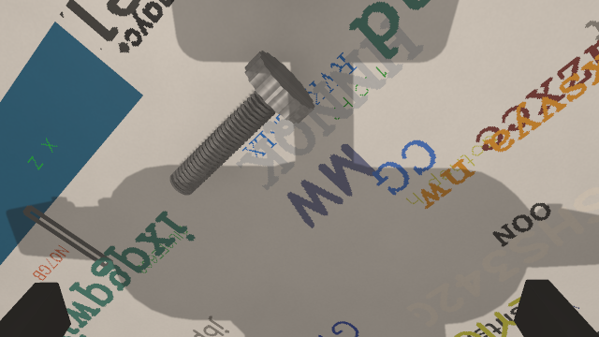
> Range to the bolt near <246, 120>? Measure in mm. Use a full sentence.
The bolt near <246, 120> appears at a camera distance of 104 millimetres.
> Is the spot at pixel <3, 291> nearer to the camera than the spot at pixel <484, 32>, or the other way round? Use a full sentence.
Comparing how far the spot at pixel <484, 32> and the spot at pixel <3, 291> are from the camera, the nearer is the spot at pixel <484, 32>.
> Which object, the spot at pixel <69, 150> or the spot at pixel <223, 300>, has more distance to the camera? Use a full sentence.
Of the spot at pixel <69, 150> and the spot at pixel <223, 300>, the one sitting further away is the spot at pixel <223, 300>.
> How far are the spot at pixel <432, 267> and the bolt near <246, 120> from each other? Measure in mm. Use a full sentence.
The segment joining the spot at pixel <432, 267> and the bolt near <246, 120> has a length of 82 millimetres.
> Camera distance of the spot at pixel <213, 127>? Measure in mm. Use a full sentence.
The spot at pixel <213, 127> appears at a camera distance of 119 millimetres.
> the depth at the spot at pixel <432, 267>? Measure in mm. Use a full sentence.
The distance from the camera to the spot at pixel <432, 267> is 139 millimetres.
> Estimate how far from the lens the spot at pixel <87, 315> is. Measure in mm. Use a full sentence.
The spot at pixel <87, 315> has a depth from the camera of 154 millimetres.
